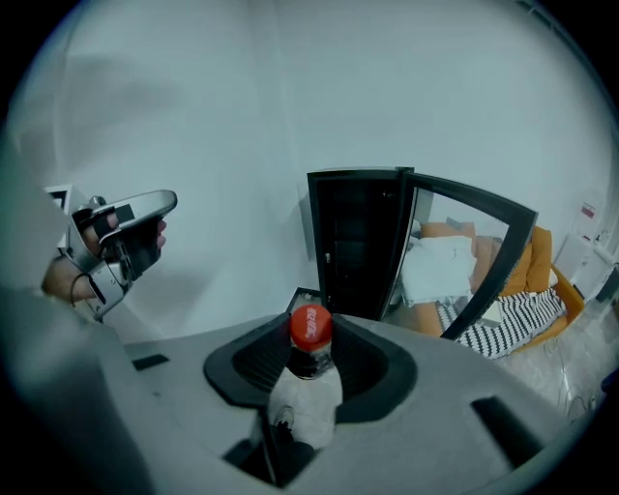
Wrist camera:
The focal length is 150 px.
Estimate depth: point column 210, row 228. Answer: Approx. 44.9 cm
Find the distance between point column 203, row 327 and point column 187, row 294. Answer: Approx. 15.0 cm
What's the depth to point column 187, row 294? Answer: Approx. 37.2 cm
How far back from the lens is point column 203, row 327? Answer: Approx. 42.1 cm
